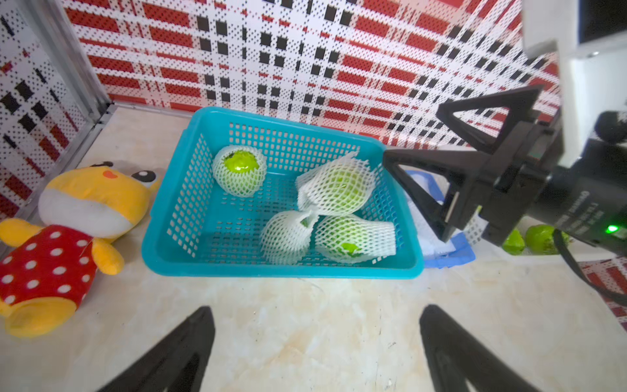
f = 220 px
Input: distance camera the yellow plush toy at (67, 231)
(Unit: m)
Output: 0.251 meters
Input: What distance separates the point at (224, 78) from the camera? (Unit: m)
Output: 0.474 meters
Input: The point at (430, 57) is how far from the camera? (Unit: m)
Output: 0.481 meters
